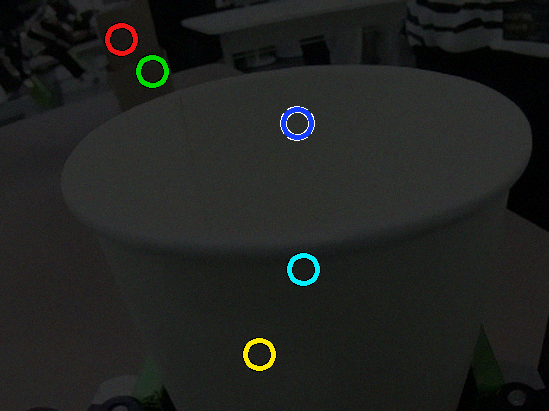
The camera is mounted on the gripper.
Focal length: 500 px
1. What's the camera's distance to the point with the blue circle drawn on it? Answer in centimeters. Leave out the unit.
14.0
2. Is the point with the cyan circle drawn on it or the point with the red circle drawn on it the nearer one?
point with the cyan circle drawn on it
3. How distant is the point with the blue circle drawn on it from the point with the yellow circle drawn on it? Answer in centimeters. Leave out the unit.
8.1
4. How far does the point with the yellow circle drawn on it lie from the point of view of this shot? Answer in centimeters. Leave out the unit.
7.2
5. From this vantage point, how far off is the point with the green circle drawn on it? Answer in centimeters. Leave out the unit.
68.0
